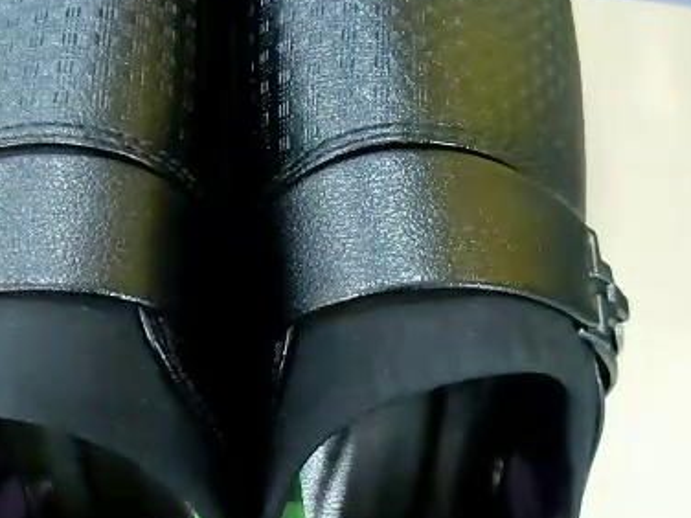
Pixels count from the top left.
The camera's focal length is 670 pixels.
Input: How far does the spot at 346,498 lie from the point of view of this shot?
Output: 13.6 centimetres
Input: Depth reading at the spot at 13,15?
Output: 10.6 centimetres
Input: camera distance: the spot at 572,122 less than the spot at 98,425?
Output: no
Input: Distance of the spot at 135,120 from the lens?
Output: 10.9 centimetres
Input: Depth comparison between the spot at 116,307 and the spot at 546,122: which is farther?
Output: the spot at 546,122
